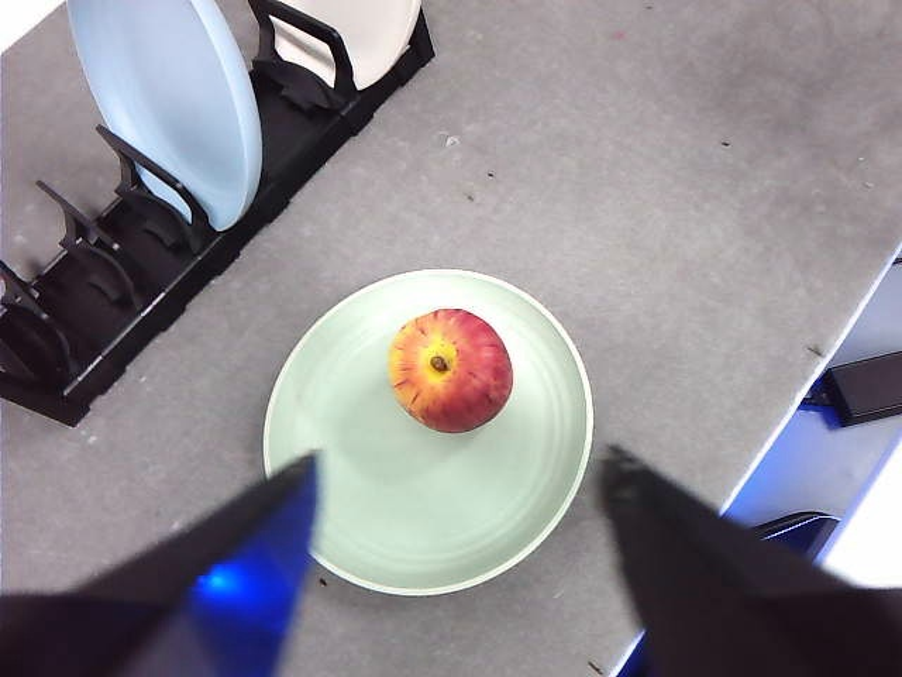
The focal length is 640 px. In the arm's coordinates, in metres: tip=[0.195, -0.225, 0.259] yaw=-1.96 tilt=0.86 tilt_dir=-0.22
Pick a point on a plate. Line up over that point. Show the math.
Plate: pixel (427, 511)
Spot straight below the gripper: (551, 603)
Gap right in the picture ≈ -0.070 m
Gap up in the picture ≈ 0.051 m
Picture right, in the arm's axes = (cos(yaw), sin(yaw)) = (cos(-1.96), sin(-1.96)) = (-0.379, -0.925)
Picture up, in the arm's axes = (-sin(yaw), cos(yaw)) = (0.925, -0.379)
Move = gap right × picture right + gap up × picture up = -0.070 × (-0.379, -0.925) + 0.051 × (0.925, -0.379) = (0.074, 0.045) m
Target = tip + move = (0.195, -0.225) + (0.074, 0.045) = (0.269, -0.180) m
Distance to move = √(0.074² + 0.045²) = 0.087 m
Lined up to begin with (within 0.02 m)? 0.087 ≥ 0.02, so no
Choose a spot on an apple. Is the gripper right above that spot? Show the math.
Apple: pixel (448, 360)
Spot straight below the gripper: (551, 603)
Gap right in the picture ≈ -0.046 m
Gap up in the picture ≈ 0.125 m
Picture right, in the arm's axes = (cos(yaw), sin(yaw)) = (cos(-1.96), sin(-1.96)) = (-0.379, -0.925)
Picture up, in the arm's axes = (-sin(yaw), cos(yaw)) = (0.925, -0.379)
Move = gap right × picture right + gap up × picture up = -0.046 × (-0.379, -0.925) + 0.125 × (0.925, -0.379) = (0.133, -0.005) m
Target = tip + move = (0.195, -0.225) + (0.133, -0.005) = (0.328, -0.230) m
Distance to move = √(0.133² + (-0.005)²) = 0.133 m
Lined up (within 0.02 m)? 0.133 ≥ 0.02, so no
